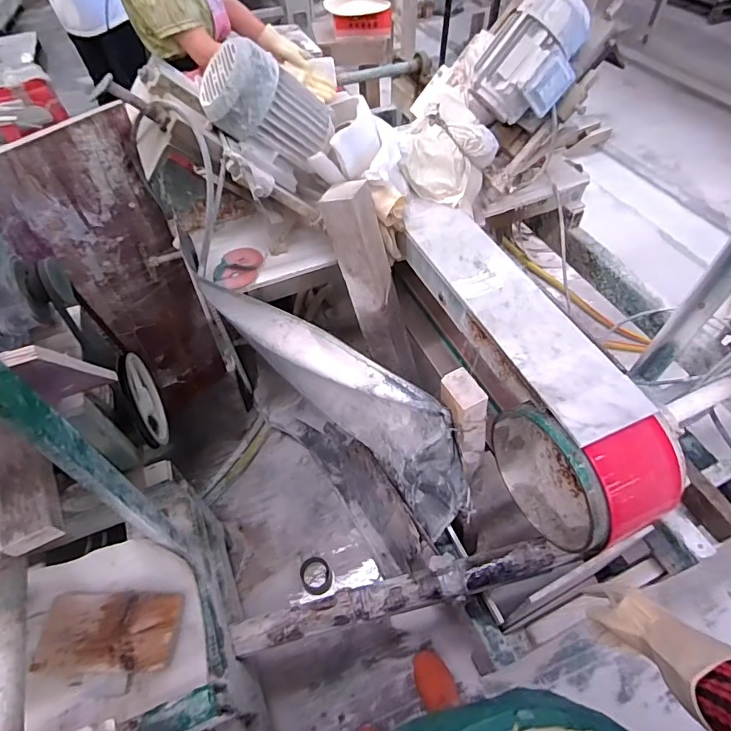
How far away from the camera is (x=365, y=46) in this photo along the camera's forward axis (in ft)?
6.229

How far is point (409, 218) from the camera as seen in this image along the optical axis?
993mm

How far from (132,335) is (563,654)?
136.6 centimetres

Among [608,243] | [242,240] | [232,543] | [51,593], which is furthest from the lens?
[608,243]

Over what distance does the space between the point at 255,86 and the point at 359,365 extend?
51.7 cm

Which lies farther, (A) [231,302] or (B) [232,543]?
(B) [232,543]

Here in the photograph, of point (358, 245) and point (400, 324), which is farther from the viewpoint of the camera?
point (400, 324)

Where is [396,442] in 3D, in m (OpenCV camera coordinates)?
(0.068, 0.173, 1.028)

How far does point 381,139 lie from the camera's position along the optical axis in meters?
0.951

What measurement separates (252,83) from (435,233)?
1.430 ft

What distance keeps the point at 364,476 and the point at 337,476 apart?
0.153 meters

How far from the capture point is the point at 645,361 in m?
1.159

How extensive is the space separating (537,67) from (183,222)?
0.819 m

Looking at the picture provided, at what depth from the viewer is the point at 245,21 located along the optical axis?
1.311 metres

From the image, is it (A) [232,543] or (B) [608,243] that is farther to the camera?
(B) [608,243]

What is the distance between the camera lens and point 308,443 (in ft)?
4.795

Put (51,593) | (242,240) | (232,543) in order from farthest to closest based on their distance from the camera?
1. (232,543)
2. (242,240)
3. (51,593)

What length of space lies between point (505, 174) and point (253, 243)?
2.000 ft

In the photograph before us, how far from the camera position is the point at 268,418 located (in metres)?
1.494

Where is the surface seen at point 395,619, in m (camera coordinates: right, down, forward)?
(0.077, 0.653, 1.177)

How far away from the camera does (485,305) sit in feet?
2.746

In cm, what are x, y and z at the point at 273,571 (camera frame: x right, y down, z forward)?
(-25.1, 56.4, 125.7)

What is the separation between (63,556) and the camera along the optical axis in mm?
1054
